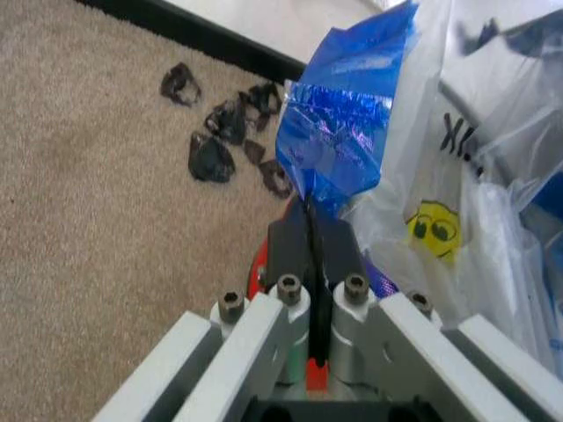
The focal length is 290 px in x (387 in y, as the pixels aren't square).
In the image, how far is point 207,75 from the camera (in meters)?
0.49

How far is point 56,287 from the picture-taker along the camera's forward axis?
316 mm

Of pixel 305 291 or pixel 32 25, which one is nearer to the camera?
pixel 305 291

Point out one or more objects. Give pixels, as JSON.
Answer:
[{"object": "yellow smiley", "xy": [434, 230]}]

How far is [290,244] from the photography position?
0.349ft

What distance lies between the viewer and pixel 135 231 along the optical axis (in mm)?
369

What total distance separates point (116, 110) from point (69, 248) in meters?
0.16

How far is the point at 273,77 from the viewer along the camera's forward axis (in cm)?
54.8

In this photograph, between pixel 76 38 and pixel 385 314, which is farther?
pixel 76 38

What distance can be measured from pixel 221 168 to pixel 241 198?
0.05 metres

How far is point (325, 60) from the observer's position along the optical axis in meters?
0.16

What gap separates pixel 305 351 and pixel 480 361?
0.05 metres

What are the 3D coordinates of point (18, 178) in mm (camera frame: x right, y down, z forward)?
(-307, -30, 332)

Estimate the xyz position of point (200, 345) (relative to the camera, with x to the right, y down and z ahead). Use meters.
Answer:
(-0.020, 0.025, 0.071)

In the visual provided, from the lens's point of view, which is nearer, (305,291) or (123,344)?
(305,291)

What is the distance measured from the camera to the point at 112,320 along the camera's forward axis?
0.33 metres

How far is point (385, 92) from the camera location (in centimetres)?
13.6

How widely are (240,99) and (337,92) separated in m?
0.39
